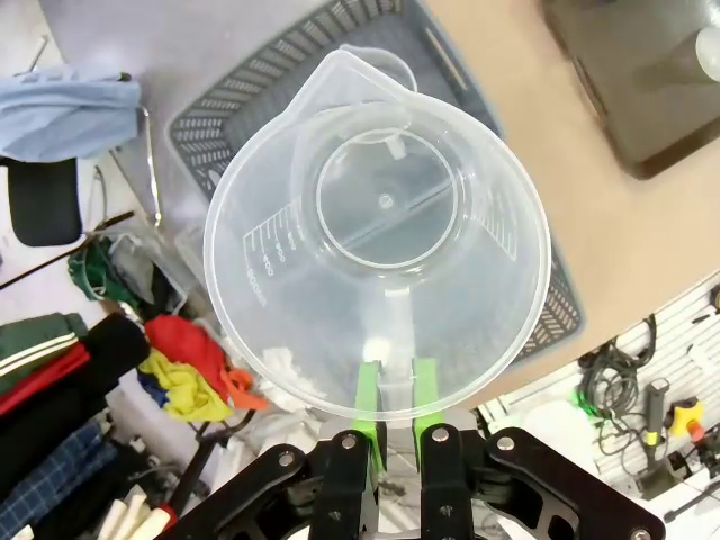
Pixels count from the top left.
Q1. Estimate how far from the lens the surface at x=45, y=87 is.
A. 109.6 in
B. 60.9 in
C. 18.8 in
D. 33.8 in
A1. D

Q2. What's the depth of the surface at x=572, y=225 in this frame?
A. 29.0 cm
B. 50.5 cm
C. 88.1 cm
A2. B

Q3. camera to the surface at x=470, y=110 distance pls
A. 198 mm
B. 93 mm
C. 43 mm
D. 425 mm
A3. D

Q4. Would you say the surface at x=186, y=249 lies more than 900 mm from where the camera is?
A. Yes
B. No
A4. A

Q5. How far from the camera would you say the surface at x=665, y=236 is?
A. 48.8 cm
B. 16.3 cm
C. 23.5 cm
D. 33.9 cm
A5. A

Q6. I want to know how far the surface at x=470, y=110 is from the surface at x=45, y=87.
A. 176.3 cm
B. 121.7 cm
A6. B

